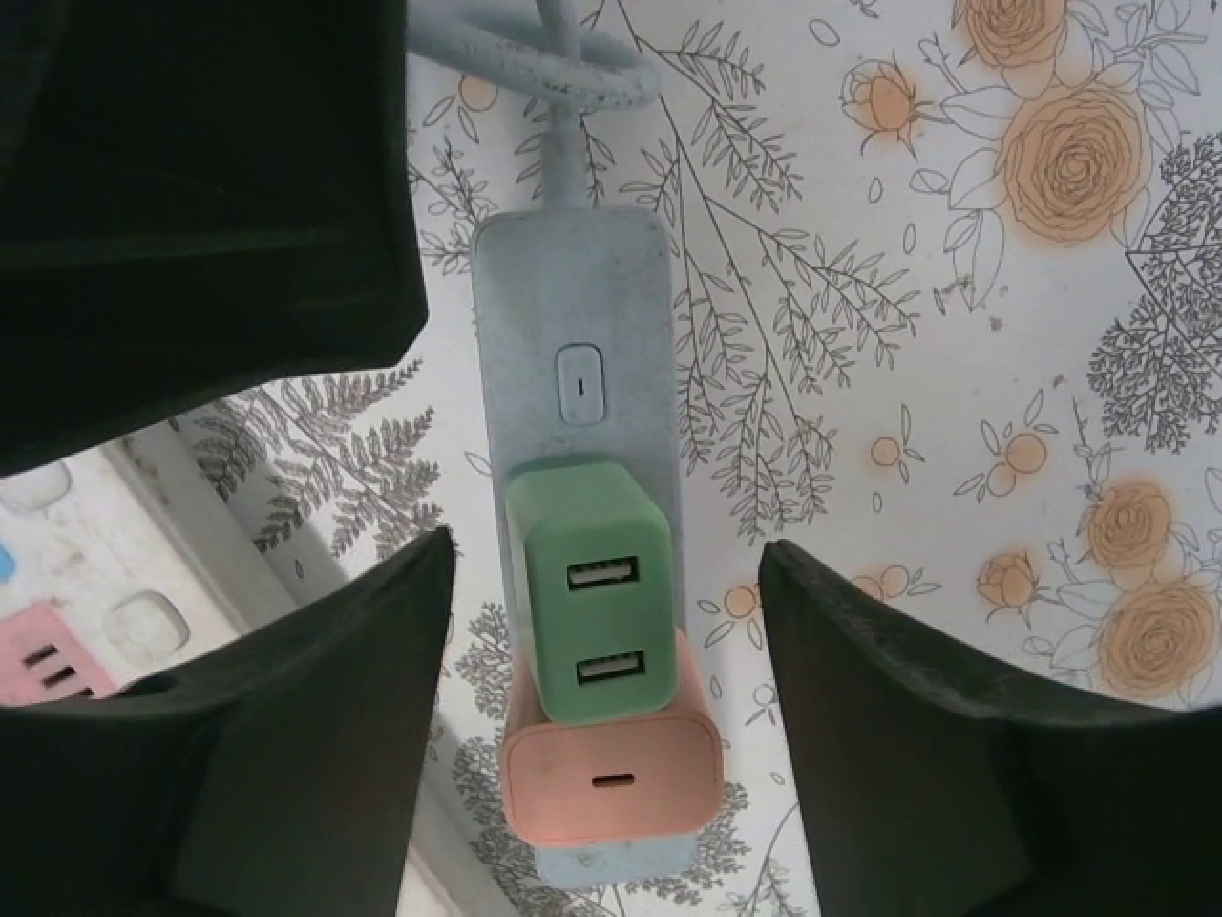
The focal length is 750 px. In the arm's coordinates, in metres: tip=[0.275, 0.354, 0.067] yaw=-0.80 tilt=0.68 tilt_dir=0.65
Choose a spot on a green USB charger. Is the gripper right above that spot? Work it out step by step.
Green USB charger: at (589, 574)
Going straight down, the gripper lands at: (606, 552)
Gap right in the image ≈ -0.004 m
Gap up in the image ≈ 0.003 m
Image right, in the arm's axes = (cos(yaw), sin(yaw)) = (cos(-0.80), sin(-0.80)) = (0.697, -0.717)
Image up, in the arm's axes = (-sin(yaw), cos(yaw)) = (0.717, 0.697)
Move = gap right × image right + gap up × image up = -0.004 × (0.697, -0.717) + 0.003 × (0.717, 0.697) = (-0.001, 0.005) m
Target = tip + move = (0.275, 0.354) + (-0.001, 0.005) = (0.274, 0.359) m
Length of the move = √((-0.001)² + 0.005²) = 0.005 m
Lined up (within 0.02 m)? 0.005 < 0.02, so yes
